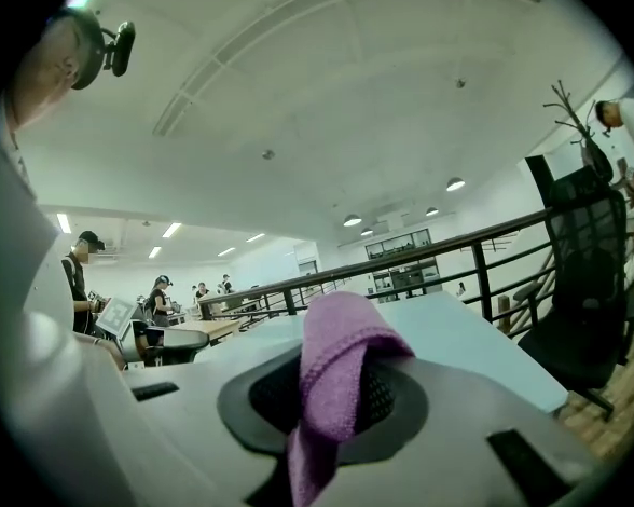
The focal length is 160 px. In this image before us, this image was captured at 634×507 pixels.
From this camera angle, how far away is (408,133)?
2732 mm

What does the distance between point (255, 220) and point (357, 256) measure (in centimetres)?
497.6

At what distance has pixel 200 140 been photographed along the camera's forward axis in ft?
6.930

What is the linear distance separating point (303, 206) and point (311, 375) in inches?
189.12

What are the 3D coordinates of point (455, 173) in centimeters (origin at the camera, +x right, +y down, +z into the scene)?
(420.6, -249.5, 371.6)

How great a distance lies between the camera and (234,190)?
2.789 meters

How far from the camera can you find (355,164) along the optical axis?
3.595m

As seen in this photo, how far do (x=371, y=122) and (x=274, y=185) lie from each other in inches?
97.36

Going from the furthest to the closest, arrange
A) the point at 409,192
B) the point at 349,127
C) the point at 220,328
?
1. the point at 409,192
2. the point at 349,127
3. the point at 220,328

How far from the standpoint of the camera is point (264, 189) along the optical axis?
339.2 cm

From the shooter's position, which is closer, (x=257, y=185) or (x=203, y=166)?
(x=203, y=166)

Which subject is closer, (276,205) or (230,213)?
(230,213)

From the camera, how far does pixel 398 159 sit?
3517 mm

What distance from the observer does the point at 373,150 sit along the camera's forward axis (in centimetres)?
321.9

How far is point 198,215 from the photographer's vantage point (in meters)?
2.233

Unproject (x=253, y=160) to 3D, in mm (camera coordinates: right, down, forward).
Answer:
(-1267, -1852, 2893)

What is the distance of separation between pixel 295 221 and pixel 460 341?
4307 mm
